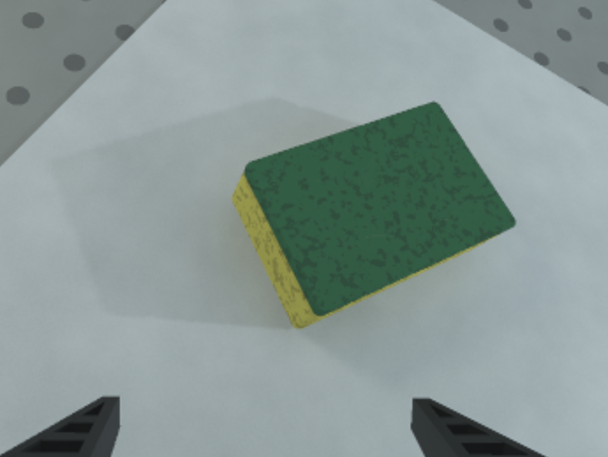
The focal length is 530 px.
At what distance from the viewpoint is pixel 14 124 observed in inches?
8.52

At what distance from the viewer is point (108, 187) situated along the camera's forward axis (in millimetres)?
218

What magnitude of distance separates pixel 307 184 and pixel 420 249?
0.167 ft

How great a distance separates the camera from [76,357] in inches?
7.52

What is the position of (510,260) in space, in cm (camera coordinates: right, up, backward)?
(9.6, -1.4, -26.9)

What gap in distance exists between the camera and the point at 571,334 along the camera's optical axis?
26.5cm

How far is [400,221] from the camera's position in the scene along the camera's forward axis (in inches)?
8.61

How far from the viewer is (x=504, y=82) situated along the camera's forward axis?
0.315 m

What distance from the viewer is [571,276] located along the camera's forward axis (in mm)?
277

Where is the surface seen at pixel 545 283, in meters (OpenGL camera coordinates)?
(0.112, -0.025, -0.271)

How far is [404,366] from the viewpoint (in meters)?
0.232
